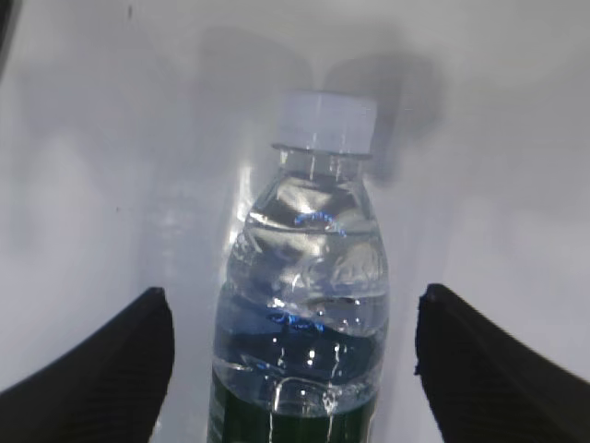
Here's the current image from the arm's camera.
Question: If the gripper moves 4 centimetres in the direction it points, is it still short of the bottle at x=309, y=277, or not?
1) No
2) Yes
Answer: 1

